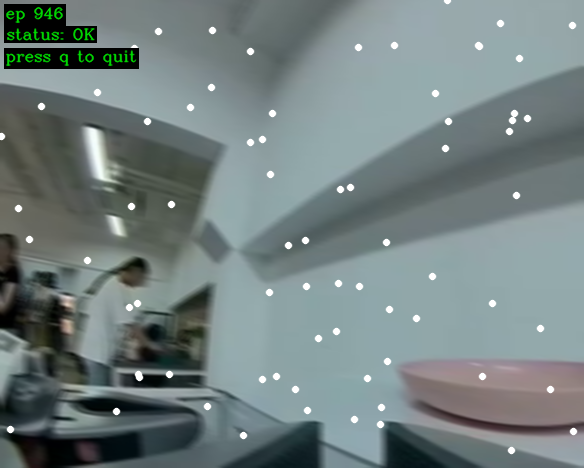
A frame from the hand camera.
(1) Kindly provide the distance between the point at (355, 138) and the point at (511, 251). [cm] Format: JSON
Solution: {"estimate_cm": 47.9}
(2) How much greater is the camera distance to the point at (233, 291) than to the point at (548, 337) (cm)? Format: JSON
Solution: {"estimate_cm": 103.0}
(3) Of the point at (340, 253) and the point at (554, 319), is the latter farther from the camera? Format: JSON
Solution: {"estimate": false}
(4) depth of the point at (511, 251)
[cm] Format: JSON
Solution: {"estimate_cm": 36.6}
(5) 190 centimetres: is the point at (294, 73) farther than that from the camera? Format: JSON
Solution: {"estimate": false}
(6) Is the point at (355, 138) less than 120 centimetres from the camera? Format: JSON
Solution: {"estimate": true}
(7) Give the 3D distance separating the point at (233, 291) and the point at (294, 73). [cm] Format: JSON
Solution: {"estimate_cm": 130.7}
